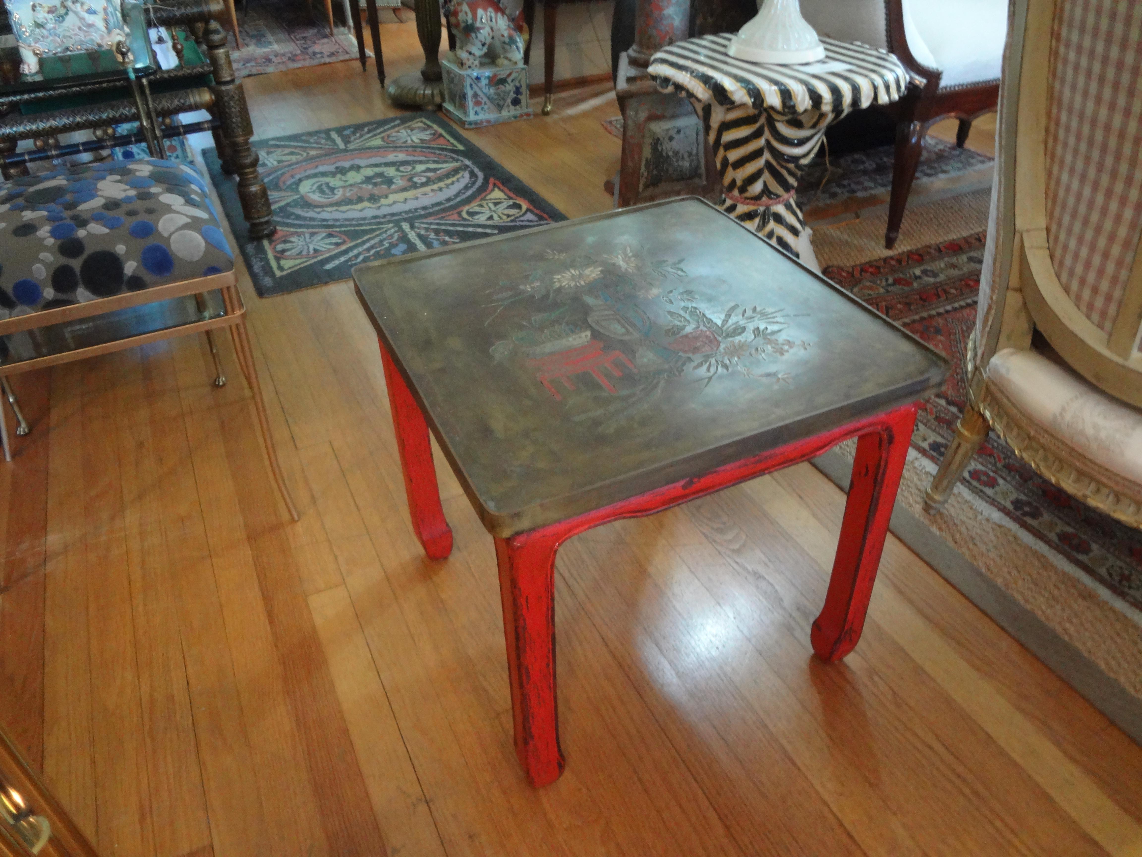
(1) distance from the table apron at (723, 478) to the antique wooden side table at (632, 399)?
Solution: 12.8cm
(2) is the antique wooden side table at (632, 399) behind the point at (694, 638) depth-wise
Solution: nope
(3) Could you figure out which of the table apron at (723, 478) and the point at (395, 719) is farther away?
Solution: the point at (395, 719)
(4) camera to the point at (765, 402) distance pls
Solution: 111.2cm
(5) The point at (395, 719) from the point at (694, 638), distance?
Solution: 40.8cm
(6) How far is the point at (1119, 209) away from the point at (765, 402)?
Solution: 44.7cm
